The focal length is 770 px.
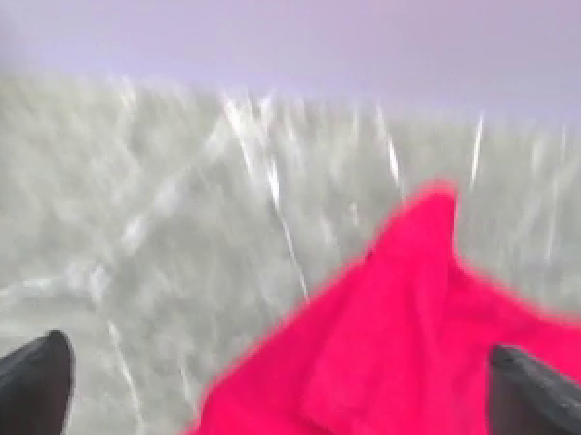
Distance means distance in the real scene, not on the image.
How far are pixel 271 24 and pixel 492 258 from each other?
23.7 centimetres

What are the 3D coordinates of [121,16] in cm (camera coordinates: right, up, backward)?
(-10.8, 12.8, -50.0)

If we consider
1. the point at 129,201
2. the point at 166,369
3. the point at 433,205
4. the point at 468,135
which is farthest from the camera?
the point at 468,135

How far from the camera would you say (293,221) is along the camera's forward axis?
542mm

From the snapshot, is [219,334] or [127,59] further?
[127,59]

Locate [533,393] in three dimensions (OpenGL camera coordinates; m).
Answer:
(0.039, -0.028, -0.120)

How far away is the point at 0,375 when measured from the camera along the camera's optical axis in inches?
4.72

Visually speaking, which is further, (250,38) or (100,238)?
(250,38)

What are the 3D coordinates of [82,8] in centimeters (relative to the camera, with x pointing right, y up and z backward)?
(-13.0, 13.0, -49.0)

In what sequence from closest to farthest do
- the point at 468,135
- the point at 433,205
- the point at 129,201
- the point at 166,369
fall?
the point at 166,369 < the point at 129,201 < the point at 433,205 < the point at 468,135

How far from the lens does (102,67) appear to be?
543mm

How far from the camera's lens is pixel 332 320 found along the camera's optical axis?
1.680ft

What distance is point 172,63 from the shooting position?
0.545 metres

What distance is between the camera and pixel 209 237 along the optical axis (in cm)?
51.8

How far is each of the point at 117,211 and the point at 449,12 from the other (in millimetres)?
259

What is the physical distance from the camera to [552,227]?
0.608 metres

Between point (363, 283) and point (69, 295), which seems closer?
point (69, 295)

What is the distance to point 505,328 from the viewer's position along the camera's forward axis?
21.04 inches

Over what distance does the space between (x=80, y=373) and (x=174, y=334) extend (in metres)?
0.062

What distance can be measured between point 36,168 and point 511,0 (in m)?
0.334

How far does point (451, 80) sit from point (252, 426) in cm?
30.4

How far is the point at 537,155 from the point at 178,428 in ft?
1.228

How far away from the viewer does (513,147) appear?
0.633m
